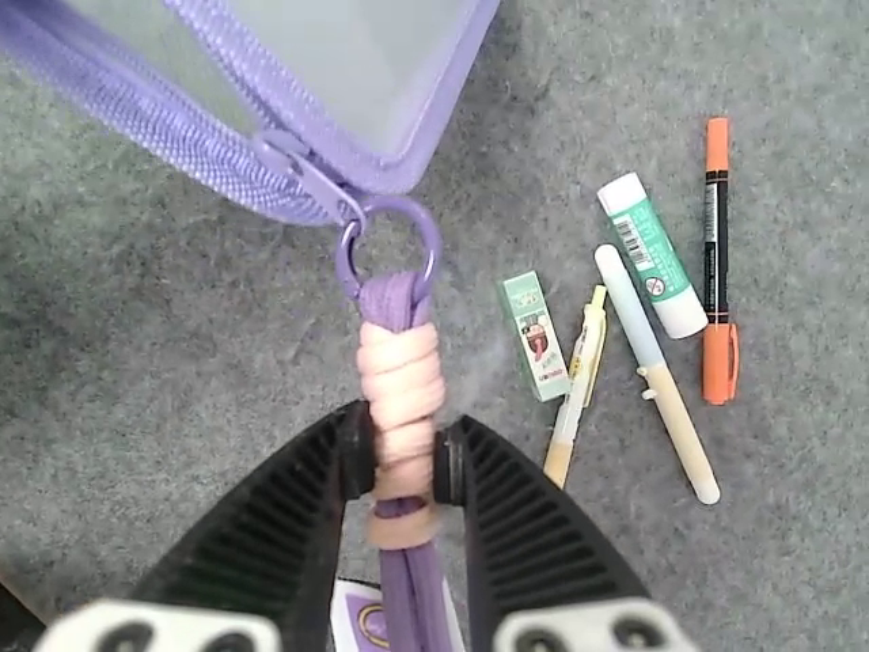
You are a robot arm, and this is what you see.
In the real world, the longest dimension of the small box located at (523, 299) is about 6cm.
